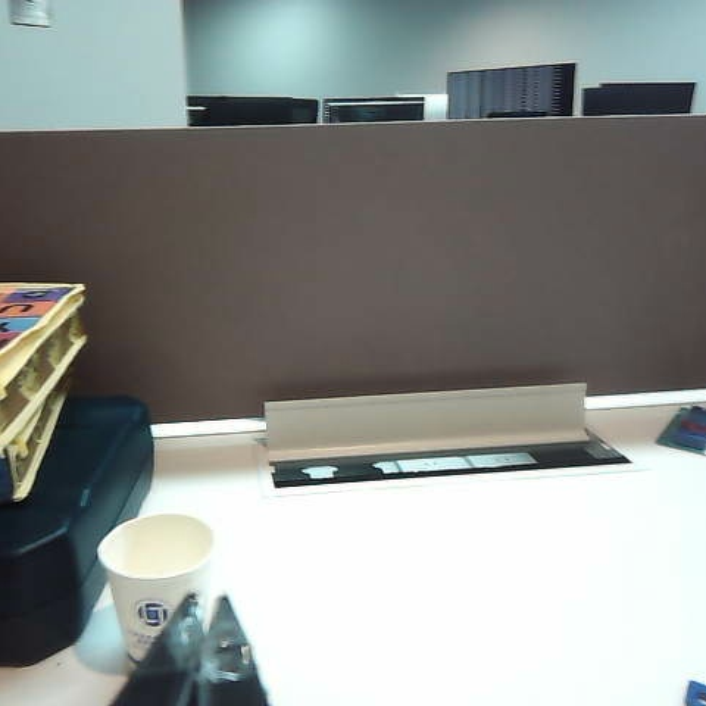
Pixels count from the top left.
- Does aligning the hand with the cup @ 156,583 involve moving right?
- No.
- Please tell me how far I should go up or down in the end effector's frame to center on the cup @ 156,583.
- 23 cm down.
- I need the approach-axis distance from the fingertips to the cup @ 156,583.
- Roughly 22 cm.
